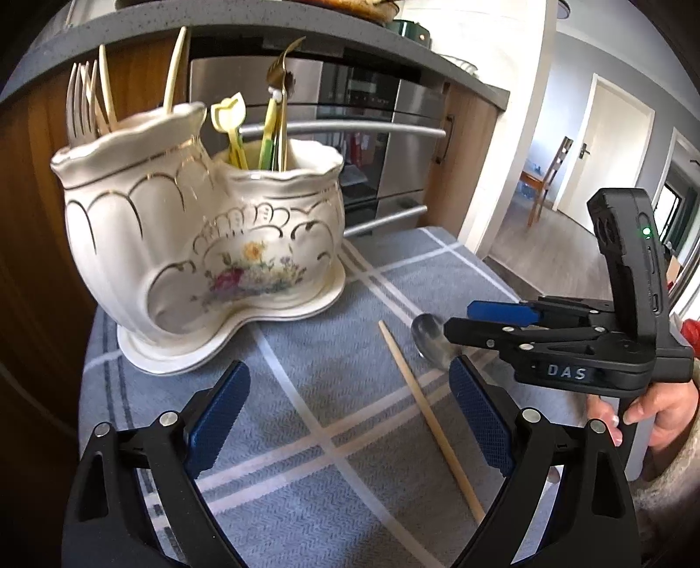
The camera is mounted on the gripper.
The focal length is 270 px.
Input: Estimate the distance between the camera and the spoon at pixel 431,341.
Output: 7.7 inches.
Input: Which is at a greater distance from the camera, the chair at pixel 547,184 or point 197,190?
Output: The chair at pixel 547,184.
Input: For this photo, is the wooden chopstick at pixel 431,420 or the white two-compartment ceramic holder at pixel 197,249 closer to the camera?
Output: The white two-compartment ceramic holder.
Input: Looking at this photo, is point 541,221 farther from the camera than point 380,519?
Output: Yes.
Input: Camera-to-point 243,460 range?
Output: 4.8 inches.
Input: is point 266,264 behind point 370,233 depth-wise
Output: No.
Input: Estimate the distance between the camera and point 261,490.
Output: 4.4 inches.
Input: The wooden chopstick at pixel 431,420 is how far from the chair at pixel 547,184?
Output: 94.9 inches.
